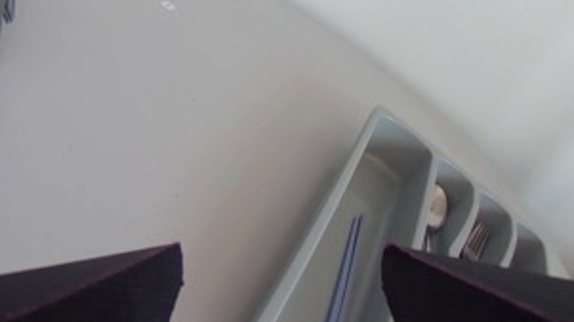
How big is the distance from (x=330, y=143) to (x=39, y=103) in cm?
31.1

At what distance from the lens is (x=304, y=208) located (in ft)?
1.295

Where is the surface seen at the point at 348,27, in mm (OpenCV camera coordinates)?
(109, -238, 744)

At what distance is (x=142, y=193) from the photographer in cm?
31.7

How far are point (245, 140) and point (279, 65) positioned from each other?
0.174 metres

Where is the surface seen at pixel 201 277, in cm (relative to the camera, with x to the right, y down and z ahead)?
(-6.0, 8.2, 29.5)

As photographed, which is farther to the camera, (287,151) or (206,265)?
(287,151)

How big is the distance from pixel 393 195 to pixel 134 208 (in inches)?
11.30

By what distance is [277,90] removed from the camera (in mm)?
514

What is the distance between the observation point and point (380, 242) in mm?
409

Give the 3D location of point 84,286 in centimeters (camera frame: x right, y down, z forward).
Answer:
(-3.4, 2.1, 6.5)

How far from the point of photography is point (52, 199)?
0.272 m

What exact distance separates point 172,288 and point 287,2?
2.306ft

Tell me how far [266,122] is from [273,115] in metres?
0.020

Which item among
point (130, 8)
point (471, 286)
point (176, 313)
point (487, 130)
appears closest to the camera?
point (471, 286)

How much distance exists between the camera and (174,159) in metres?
0.358

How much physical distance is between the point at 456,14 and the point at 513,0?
10.4 cm

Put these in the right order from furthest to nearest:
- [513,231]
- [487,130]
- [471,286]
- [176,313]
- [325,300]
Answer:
1. [487,130]
2. [513,231]
3. [325,300]
4. [176,313]
5. [471,286]

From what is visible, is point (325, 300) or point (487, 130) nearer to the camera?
point (325, 300)

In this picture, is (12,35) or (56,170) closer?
(56,170)

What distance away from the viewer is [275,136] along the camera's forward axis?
0.450 m

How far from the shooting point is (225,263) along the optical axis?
313 millimetres

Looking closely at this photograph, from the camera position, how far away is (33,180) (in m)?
0.273
